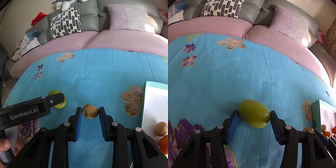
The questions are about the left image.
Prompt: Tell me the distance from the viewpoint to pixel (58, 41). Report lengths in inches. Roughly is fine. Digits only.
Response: 23

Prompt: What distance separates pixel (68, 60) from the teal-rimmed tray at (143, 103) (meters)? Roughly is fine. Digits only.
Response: 0.27

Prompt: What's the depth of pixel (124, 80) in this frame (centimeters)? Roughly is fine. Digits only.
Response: 16

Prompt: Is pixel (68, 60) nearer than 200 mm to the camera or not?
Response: no

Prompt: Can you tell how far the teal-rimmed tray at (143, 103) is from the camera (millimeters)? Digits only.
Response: 93

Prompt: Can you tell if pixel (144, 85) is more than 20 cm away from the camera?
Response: no

